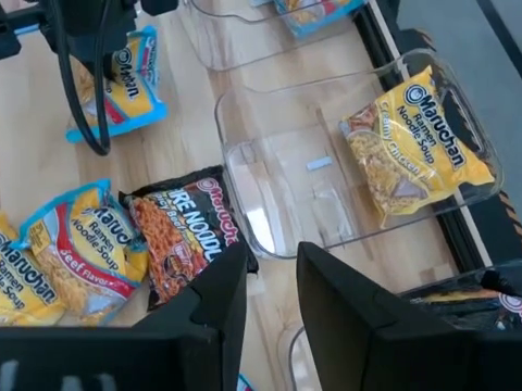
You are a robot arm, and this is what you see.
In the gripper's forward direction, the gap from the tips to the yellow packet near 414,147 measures 0.287 m.
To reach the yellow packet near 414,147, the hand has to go right.
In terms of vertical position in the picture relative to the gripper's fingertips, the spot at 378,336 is further down.
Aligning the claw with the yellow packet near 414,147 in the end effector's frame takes 0.181 m right and 0.029 m down.
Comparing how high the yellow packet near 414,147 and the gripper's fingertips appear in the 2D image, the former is higher.
